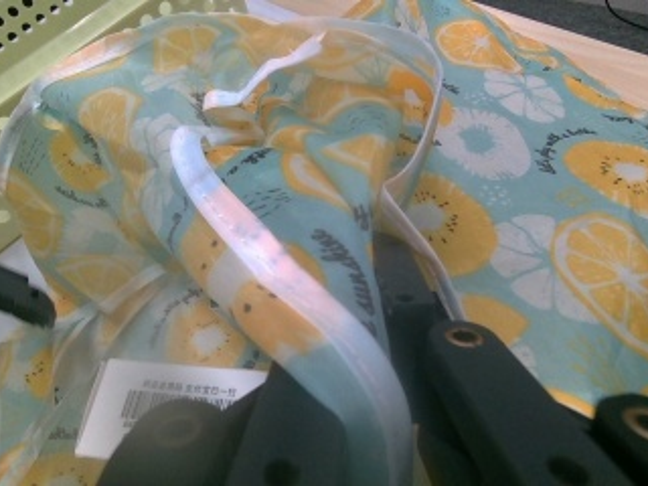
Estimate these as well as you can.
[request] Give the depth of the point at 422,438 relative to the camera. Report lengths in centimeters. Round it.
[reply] 7cm
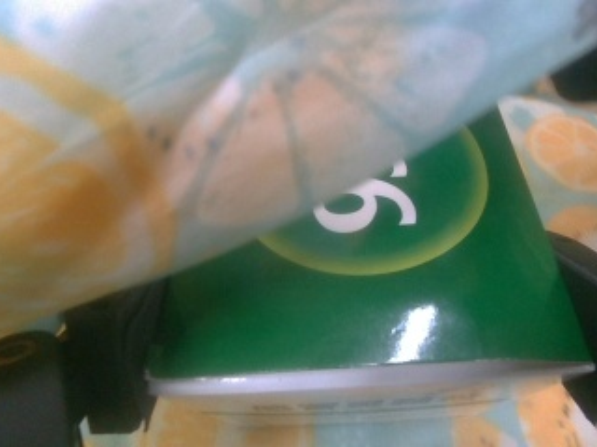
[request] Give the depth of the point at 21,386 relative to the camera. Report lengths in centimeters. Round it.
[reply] 5cm
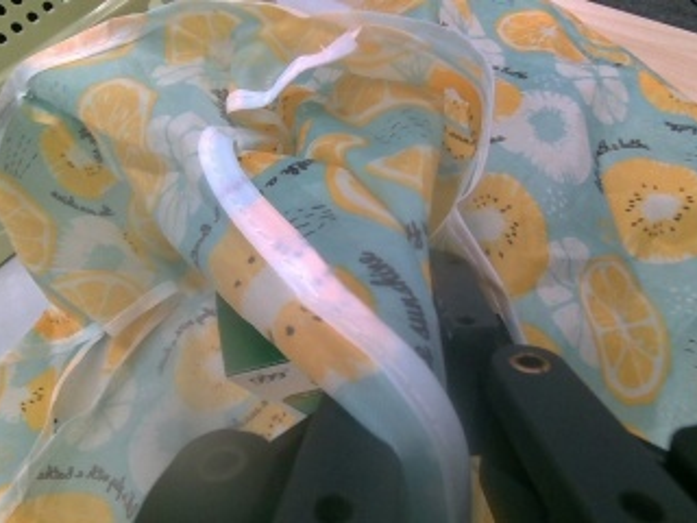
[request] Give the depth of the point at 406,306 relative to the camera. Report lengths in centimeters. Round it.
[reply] 8cm
